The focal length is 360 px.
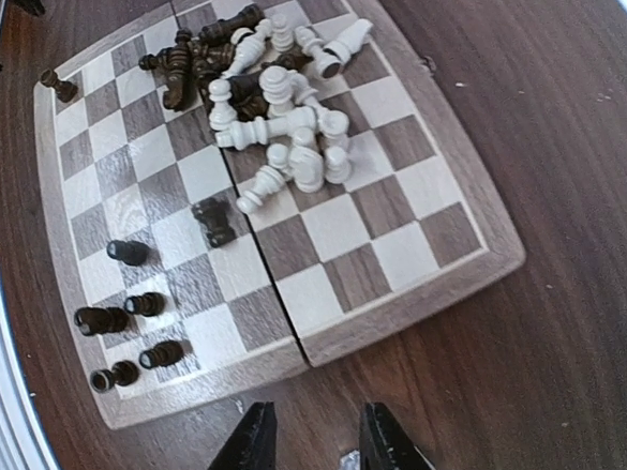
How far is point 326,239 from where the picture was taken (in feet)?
0.661

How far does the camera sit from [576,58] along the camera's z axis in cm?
24.2

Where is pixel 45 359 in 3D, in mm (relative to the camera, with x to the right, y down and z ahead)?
(-211, 99, 222)

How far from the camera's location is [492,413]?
20.4 cm

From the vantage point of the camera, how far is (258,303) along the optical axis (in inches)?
7.77

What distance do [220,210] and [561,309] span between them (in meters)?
0.238

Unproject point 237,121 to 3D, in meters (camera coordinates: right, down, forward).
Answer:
(-0.041, -0.062, 0.189)

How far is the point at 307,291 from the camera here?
19.7cm

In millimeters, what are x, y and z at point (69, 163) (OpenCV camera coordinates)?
(-176, -51, 219)

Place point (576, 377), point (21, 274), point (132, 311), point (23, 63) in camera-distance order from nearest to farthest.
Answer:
point (132, 311) < point (576, 377) < point (21, 274) < point (23, 63)

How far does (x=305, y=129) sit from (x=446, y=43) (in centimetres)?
15.8

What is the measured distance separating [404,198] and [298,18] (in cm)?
14.8

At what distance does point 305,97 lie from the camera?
7.76 inches

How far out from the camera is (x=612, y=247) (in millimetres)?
216

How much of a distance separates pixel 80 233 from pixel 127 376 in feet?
0.324

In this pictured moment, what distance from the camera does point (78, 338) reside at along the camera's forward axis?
19.9cm

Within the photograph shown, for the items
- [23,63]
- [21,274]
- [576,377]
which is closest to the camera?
[576,377]

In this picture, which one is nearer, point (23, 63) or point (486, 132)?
point (486, 132)

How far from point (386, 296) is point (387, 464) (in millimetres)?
134

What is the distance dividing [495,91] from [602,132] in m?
0.108

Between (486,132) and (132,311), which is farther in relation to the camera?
(486,132)

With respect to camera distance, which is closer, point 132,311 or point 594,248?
point 132,311

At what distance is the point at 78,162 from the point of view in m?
0.218
